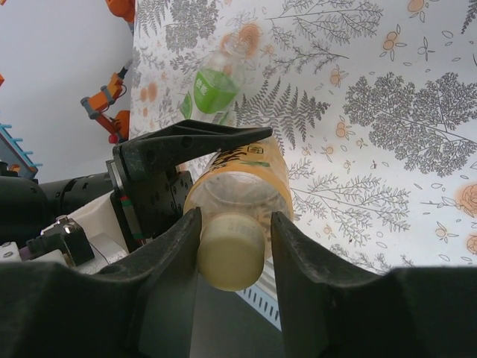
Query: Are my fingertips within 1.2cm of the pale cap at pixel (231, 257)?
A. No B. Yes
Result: A
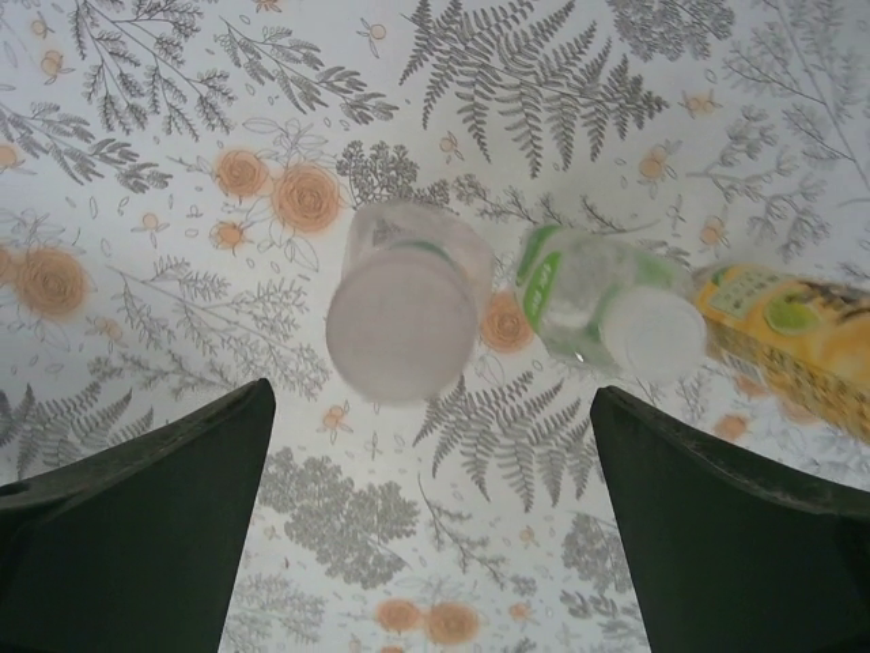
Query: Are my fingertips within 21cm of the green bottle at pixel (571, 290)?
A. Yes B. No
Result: A
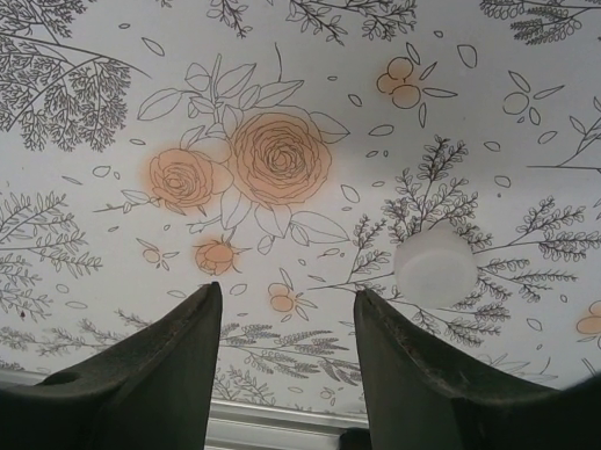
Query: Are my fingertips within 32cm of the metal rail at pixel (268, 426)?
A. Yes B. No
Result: A
